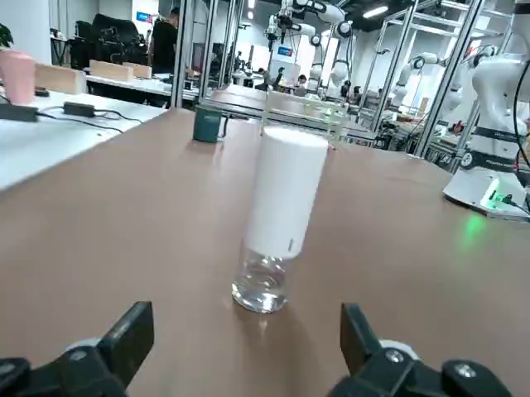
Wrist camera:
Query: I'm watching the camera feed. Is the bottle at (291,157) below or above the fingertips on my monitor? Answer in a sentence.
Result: The bottle at (291,157) appears above the fingertips in the 2D image.
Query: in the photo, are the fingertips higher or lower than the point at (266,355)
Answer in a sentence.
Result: The fingertips are higher in the photo.
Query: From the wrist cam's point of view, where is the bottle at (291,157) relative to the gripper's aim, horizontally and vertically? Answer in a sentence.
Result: The offset is 2.7 cm to the right and 7.4 cm up.
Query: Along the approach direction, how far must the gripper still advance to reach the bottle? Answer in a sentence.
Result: I'd say 12.2 cm.
